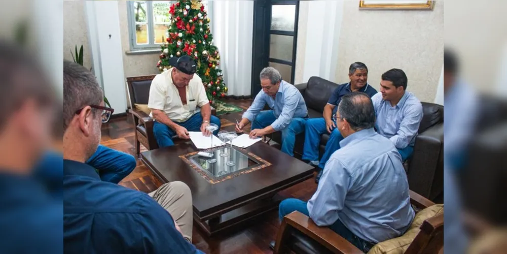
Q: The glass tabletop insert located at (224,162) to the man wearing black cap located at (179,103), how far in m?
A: 1.16 m
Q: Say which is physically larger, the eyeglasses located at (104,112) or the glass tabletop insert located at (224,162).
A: the glass tabletop insert
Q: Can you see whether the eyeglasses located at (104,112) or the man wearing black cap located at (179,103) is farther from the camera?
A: the man wearing black cap
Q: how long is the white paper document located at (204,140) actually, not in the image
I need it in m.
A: 0.32 m
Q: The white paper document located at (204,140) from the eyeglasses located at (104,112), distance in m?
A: 1.86 m
